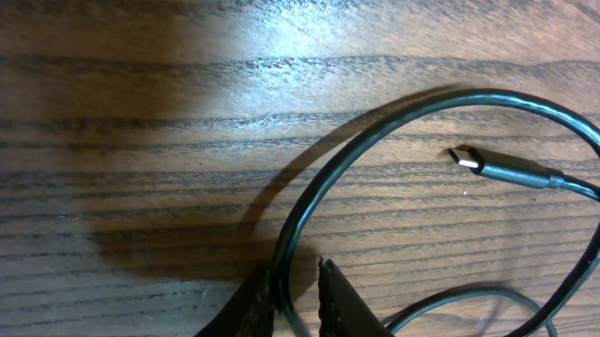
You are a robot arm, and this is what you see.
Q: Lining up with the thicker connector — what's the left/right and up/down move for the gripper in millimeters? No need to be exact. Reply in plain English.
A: Move the gripper 76 mm to the right and 24 mm up.
